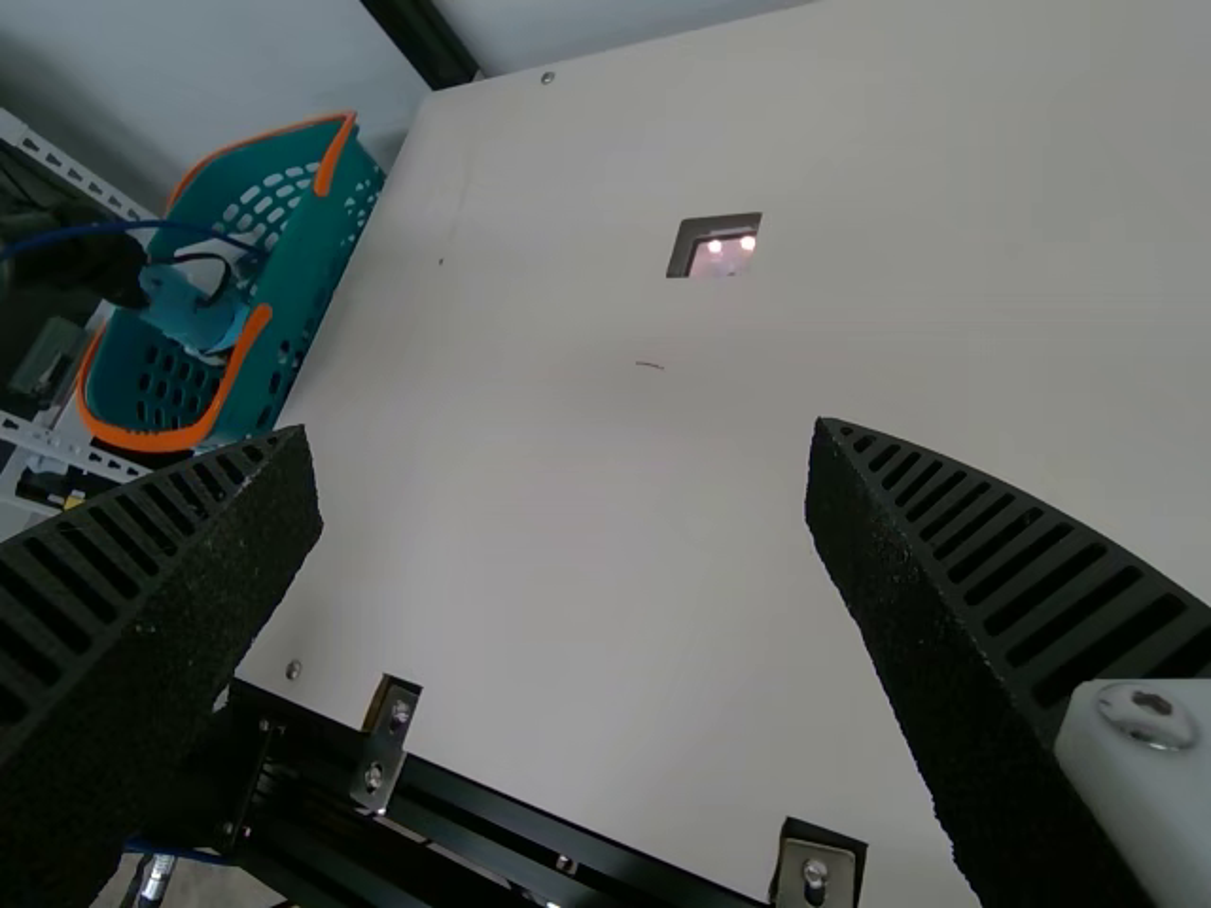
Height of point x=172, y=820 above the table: 46 millimetres
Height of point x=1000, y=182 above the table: 0 millimetres
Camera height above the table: 398 millimetres
